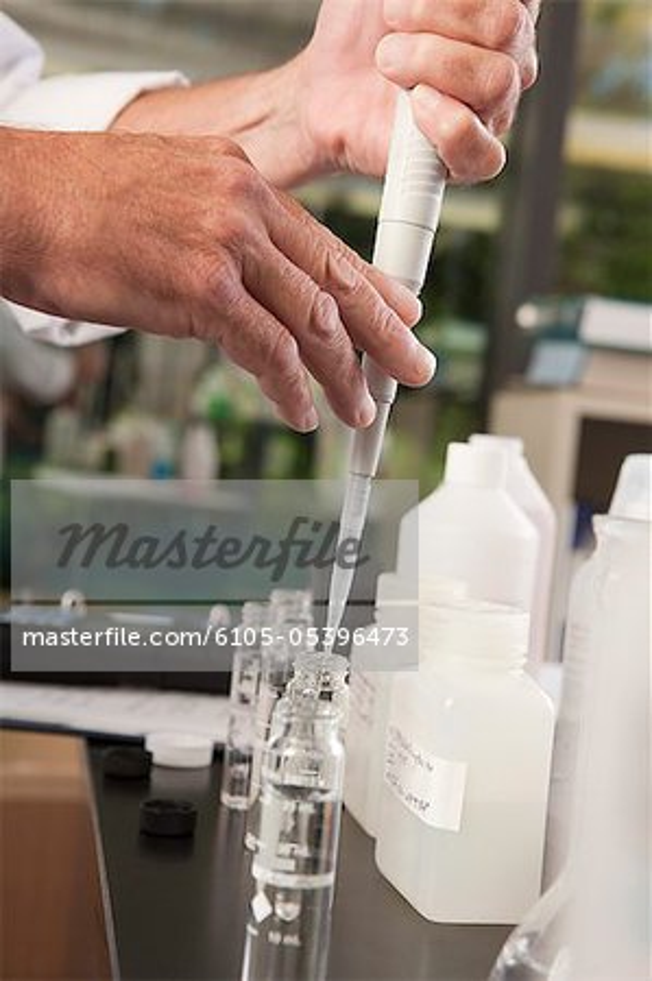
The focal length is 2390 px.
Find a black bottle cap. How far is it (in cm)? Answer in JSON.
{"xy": [166, 818], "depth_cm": 101.5}
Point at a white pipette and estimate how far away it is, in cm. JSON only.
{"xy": [404, 267], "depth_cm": 99.1}
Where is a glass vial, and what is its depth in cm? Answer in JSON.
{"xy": [243, 707], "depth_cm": 110.3}
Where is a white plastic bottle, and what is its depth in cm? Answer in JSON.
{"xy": [467, 772], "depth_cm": 92.0}
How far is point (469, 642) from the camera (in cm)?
92.8
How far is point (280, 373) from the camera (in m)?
0.960
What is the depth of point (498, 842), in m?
0.928
